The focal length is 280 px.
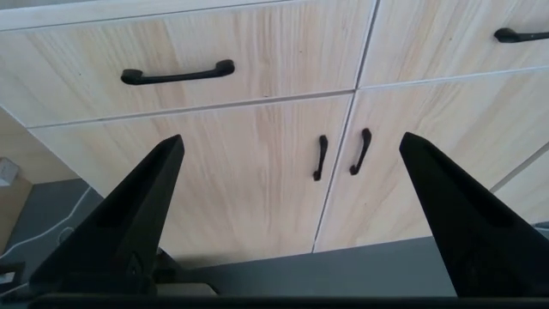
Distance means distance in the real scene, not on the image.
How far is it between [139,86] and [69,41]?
3.22 inches

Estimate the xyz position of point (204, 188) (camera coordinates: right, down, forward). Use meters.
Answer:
(-0.147, 0.070, 0.594)

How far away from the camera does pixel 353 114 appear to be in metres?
0.464

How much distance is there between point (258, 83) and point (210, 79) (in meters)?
0.063

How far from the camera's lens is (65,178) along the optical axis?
1.251 metres

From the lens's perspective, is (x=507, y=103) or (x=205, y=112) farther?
(x=507, y=103)

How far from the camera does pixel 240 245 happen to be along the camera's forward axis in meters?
0.861

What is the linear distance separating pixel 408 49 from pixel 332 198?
1.352 feet

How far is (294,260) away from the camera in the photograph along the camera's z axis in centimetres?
97.9

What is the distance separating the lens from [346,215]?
31.02 inches

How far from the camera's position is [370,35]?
0.340 meters

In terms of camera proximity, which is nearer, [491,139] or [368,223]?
[491,139]

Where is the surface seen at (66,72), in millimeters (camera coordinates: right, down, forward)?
(-235, -94, 317)

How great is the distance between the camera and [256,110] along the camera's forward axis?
0.424 m

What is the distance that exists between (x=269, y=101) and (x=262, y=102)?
0.033 feet

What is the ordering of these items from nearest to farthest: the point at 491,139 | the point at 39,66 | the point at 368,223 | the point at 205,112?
the point at 39,66 < the point at 205,112 < the point at 491,139 < the point at 368,223

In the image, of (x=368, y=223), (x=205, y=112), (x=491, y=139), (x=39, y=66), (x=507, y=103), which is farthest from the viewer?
(x=368, y=223)

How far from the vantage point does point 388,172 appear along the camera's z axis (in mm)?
635

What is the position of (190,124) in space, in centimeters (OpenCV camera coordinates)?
(-12.6, -4.7, 42.6)

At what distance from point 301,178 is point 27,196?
128.9cm

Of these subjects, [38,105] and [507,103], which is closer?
[38,105]

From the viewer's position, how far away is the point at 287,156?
1.794ft

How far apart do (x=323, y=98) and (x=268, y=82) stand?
9.5cm
